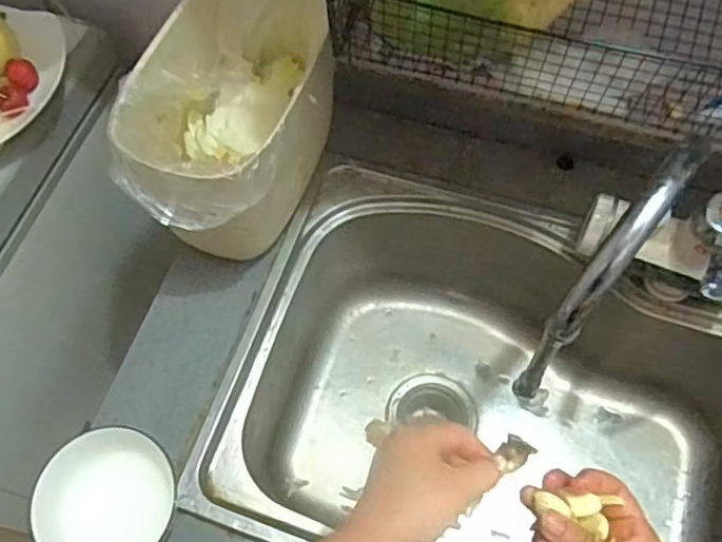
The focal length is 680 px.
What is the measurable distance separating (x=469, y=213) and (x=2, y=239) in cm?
52.0

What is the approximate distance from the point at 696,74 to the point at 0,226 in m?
0.693

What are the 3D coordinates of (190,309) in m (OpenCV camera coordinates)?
(-0.185, 0.041, 0.719)

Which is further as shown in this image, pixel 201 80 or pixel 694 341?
pixel 694 341

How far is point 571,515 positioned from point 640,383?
1.593 ft

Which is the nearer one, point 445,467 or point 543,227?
point 445,467

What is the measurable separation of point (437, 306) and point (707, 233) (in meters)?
0.375

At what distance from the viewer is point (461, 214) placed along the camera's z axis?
78.6 centimetres

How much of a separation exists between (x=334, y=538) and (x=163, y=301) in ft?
1.295

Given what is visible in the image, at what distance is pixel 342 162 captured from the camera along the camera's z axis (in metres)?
0.795

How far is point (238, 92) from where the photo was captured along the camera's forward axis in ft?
2.429

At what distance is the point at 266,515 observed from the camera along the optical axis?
24.86 inches

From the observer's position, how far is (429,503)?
41.6 cm

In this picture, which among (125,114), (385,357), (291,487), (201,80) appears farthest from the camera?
(385,357)

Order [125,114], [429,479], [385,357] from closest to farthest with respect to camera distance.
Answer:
[429,479] < [125,114] < [385,357]

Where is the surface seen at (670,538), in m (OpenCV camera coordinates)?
(0.341, 0.297, 0.781)

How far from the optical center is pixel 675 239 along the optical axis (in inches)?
25.55

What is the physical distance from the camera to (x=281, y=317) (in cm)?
72.3

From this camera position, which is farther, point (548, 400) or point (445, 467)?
point (548, 400)

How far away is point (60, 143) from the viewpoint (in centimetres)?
77.1

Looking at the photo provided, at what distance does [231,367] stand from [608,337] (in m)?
0.490

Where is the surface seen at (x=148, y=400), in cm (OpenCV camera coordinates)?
(-21.8, 13.1, 67.5)

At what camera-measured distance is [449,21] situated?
0.521m
